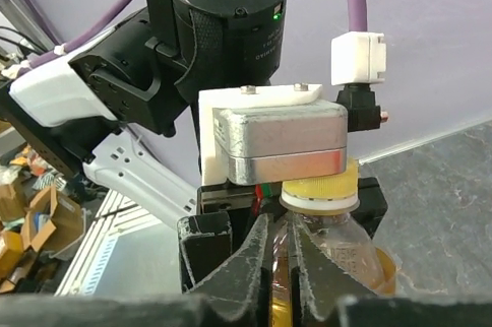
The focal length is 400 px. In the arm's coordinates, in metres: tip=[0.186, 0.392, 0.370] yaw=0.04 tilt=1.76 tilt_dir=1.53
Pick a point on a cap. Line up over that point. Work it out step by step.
Cap: pixel (326, 193)
Spot straight below the gripper: (280, 224)
Gap right in the image ≈ 0.020 m
Gap up in the image ≈ 0.004 m
Image right, in the arm's axes = (cos(yaw), sin(yaw)) = (cos(0.04), sin(0.04)) = (0.999, 0.040)
Image up, in the arm's axes = (-sin(yaw), cos(yaw)) = (-0.040, 0.999)
Move = gap right × image right + gap up × image up = 0.020 × (0.999, 0.040) + 0.004 × (-0.040, 0.999) = (0.020, 0.005) m
Goal = tip + move = (0.186, 0.392) + (0.020, 0.005) = (0.206, 0.397) m
Distance to move = √(0.020² + 0.005²) = 0.021 m
Lined up to begin with (within 0.02 m)? 0.021 ≥ 0.02, so no
